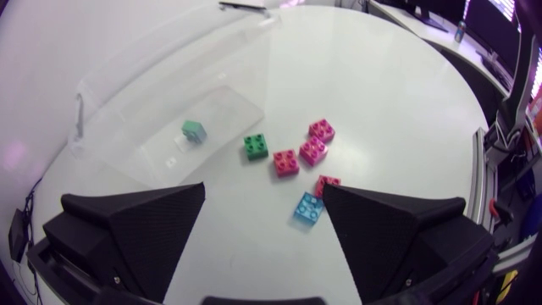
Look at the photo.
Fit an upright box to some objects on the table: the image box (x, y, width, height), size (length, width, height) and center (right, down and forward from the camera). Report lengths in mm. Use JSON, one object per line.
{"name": "red toy block", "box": [274, 150, 25, 27], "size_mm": [34, 31, 22], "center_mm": [21, 18, 277]}
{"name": "red toy block", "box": [299, 136, 29, 30], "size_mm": [34, 33, 23], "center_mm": [64, 1, 285]}
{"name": "red toy block", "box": [309, 119, 26, 23], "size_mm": [33, 32, 22], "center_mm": [82, -30, 302]}

